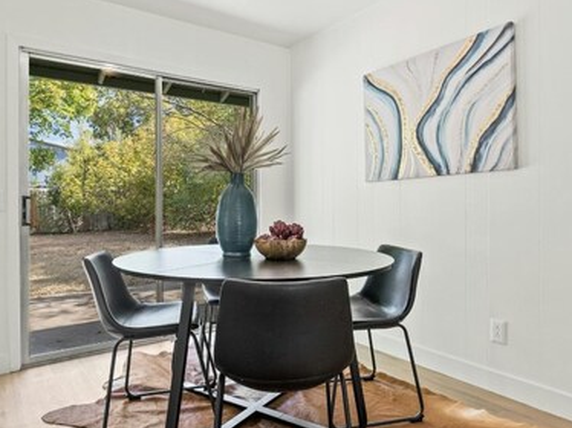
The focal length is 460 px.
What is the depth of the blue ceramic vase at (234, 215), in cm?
213.1
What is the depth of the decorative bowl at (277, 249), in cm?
198.5
